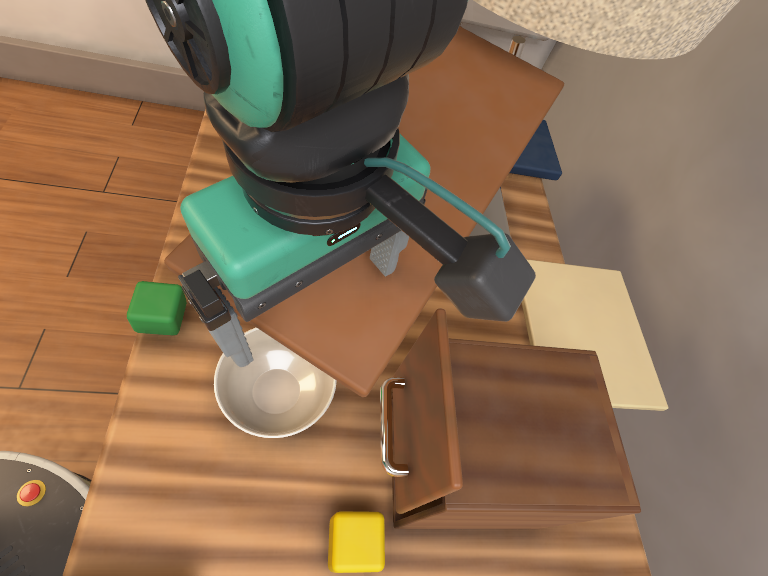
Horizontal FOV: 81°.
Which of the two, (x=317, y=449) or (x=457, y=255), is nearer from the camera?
(x=457, y=255)

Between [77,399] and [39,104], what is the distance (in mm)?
1238

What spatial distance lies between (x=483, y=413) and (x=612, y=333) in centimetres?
44.6

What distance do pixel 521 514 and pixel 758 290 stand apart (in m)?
0.800

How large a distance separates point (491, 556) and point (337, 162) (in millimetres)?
579

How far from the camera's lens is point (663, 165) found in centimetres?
116.8

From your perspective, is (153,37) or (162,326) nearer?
(162,326)

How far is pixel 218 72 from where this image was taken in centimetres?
11.0

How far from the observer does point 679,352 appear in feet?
3.484

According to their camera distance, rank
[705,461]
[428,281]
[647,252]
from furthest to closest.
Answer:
[647,252] → [705,461] → [428,281]

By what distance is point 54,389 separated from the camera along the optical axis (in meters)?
1.232

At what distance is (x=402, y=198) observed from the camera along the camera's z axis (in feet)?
0.559

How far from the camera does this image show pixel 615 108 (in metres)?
1.378

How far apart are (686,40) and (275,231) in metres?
0.456

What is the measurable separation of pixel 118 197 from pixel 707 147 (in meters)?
1.781

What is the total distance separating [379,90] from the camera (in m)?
0.160

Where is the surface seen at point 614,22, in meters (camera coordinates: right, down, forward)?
(0.198, -0.228, 0.386)

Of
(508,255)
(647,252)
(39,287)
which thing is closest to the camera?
(508,255)

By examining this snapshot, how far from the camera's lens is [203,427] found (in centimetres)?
57.4

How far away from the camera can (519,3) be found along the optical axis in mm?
392

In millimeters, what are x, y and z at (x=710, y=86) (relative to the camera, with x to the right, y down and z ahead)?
(764, -471, 1053)

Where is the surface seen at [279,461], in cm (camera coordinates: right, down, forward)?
(-13.3, 22.1, 57.2)

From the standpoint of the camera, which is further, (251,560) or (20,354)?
(20,354)
